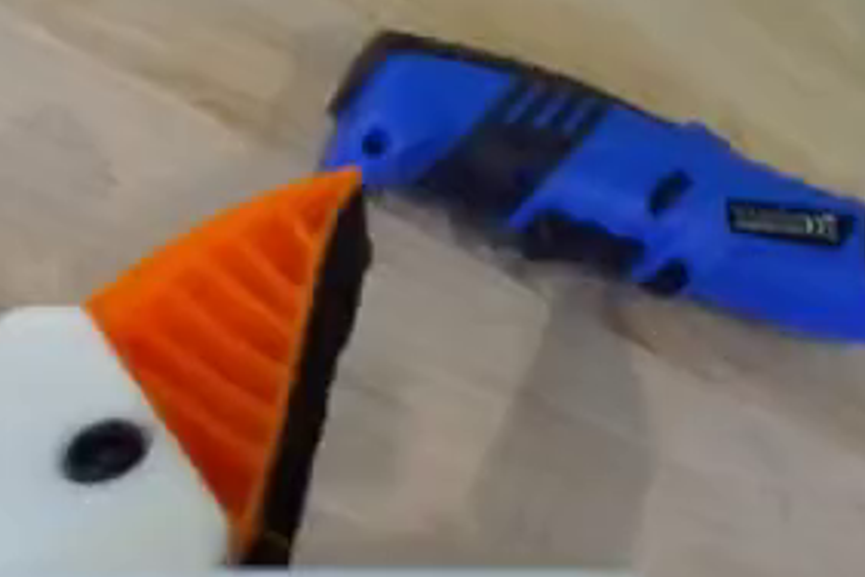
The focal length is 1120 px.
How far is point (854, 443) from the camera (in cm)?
37.7
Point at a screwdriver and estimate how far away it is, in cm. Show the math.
Position in the image: (599, 194)
Edges: (594, 268), (651, 115)
Size in the image = √((651 − 594)² + (268 − 115)²) = 163 px
Physical size ≈ 4.4 cm
Depth = focal length × physical size / size in the image = 1120 × 4.4 / 163 = 30.2 cm
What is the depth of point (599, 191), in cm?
28.8
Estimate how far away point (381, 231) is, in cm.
29.8
